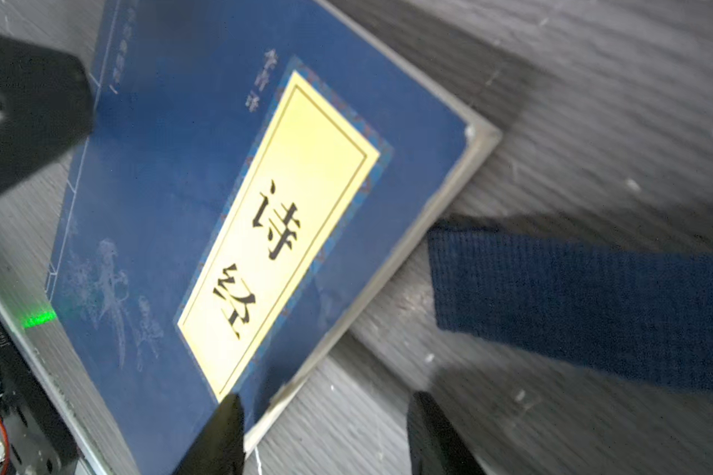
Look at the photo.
The depth at the thin blue book is 10 centimeters.
From the hand's current position, the thin blue book is to the left.
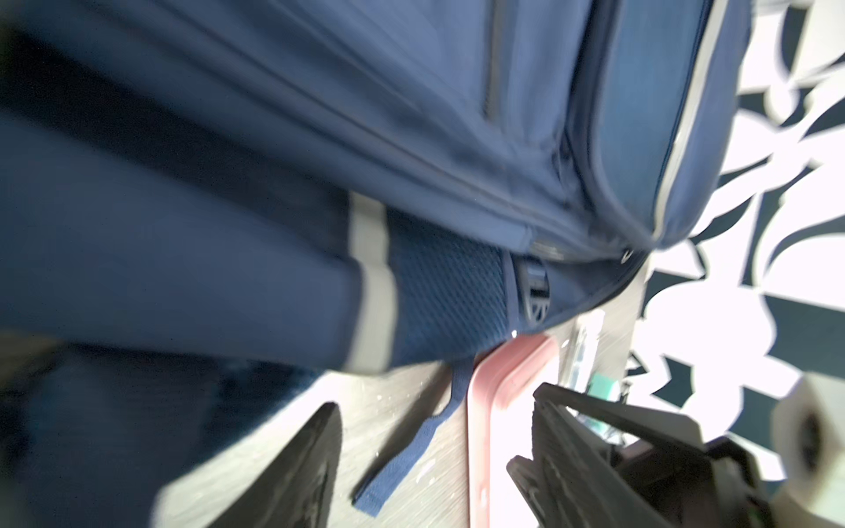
The depth at the pink case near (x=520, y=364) is 21 centimeters.
From the hand's current position, the pink case is to the right.
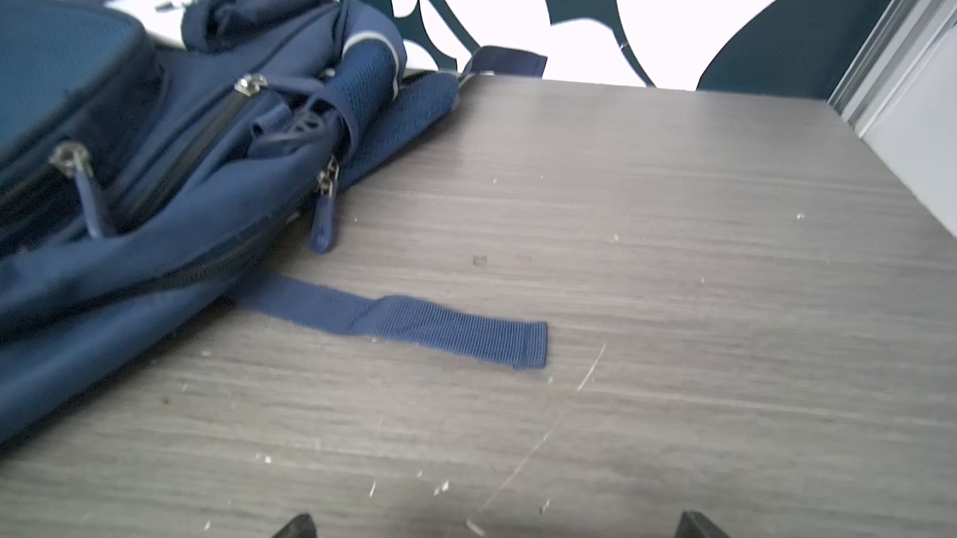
The depth at the bag near (x=166, y=153) is 18 centimeters.
From the hand's current position, the bag near (x=166, y=153) is to the left.
